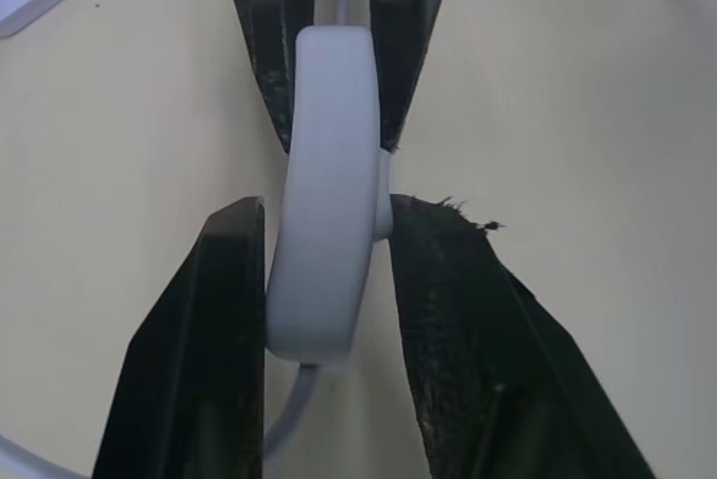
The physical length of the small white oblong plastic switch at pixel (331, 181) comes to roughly 52 mm.
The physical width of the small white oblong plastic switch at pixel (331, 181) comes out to 14 mm.
